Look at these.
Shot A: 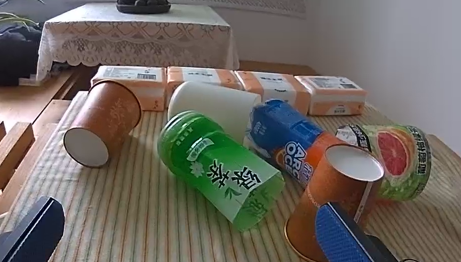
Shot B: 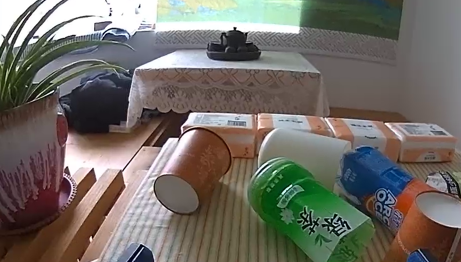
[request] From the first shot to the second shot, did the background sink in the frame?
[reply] yes
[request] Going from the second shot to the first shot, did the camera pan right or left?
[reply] right
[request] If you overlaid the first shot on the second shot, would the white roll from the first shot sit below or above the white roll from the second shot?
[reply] above
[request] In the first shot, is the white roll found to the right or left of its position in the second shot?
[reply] left
